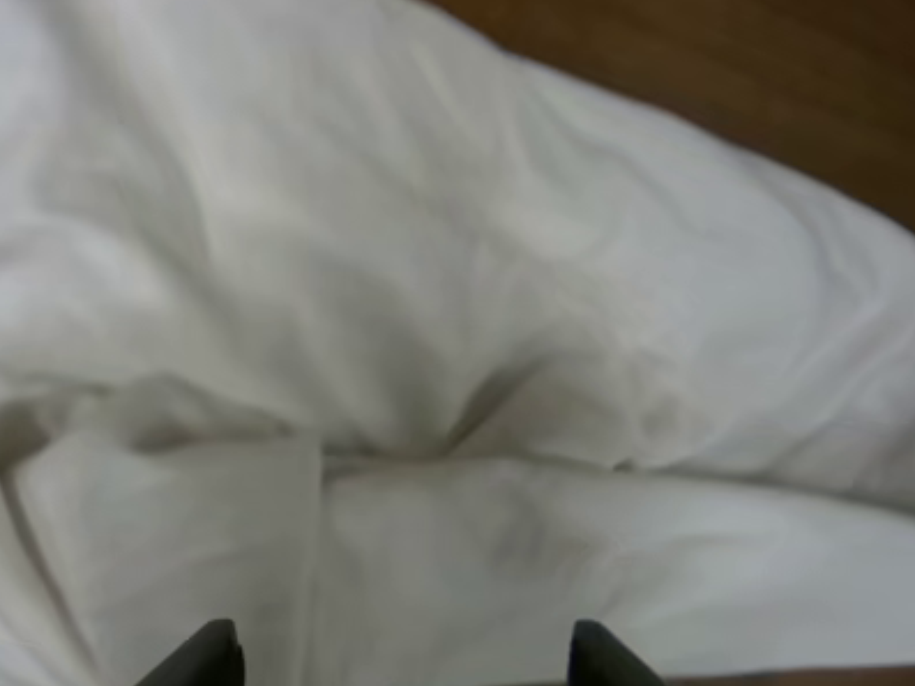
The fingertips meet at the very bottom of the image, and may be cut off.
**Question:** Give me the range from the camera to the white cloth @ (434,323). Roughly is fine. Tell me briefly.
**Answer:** Roughly 24 cm.

